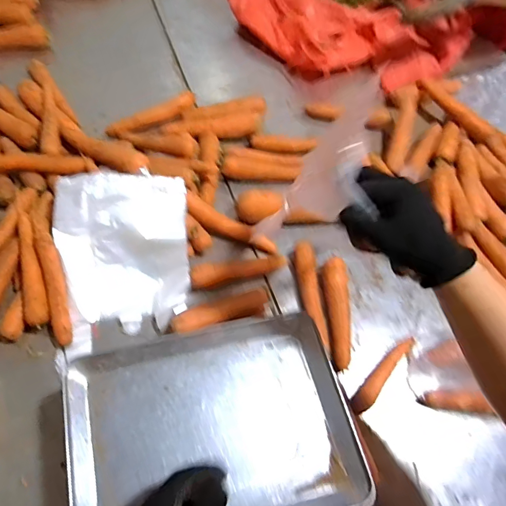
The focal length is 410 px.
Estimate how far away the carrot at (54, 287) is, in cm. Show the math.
Edges: (40, 213), (67, 346)
Actual span ~ 22.0 cm
Span in the image = sqrt((67 - 40)**2 + (346 - 213)**2) = 136 px
Distance from the camera = focal length * actual span / span in the image = 410 * 22.0 / 136 = 66.3 cm
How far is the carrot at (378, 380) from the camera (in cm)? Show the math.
Edges: (412, 337), (355, 414)
Actual span ~ 14.7 cm
Span in the image = sqrt((412 - 355)**2 + (414 - 337)**2) = 96 px
Distance from the camera = focal length * actual span / span in the image = 410 * 14.7 / 96 = 62.8 cm
